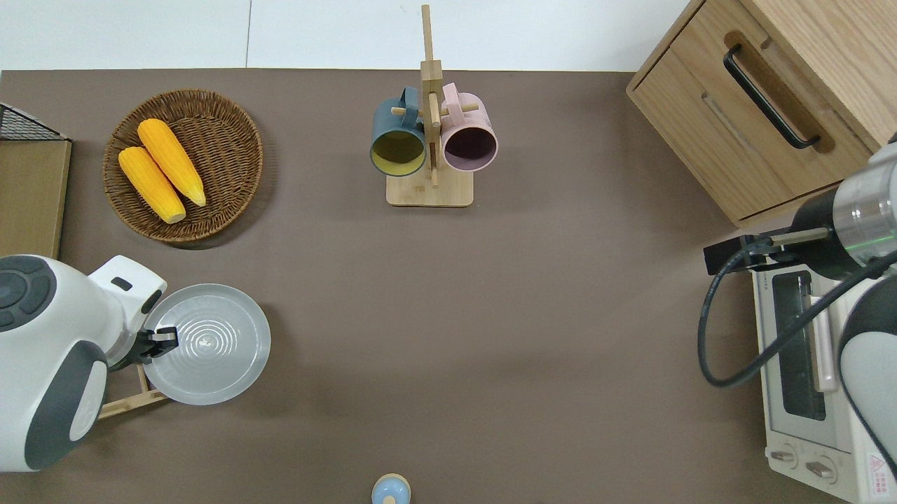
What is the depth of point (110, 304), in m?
0.493
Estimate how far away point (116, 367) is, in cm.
56.4
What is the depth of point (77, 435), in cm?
42.6
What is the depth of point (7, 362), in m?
0.376
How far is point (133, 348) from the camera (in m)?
0.566
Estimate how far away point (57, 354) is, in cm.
40.5
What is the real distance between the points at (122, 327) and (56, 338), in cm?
10.9
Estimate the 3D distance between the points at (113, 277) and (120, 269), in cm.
1.2
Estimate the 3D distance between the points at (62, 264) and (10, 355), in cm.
8.1
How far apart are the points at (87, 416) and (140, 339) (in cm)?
15.7
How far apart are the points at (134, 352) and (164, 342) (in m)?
0.069
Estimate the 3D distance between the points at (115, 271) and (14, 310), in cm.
17.1
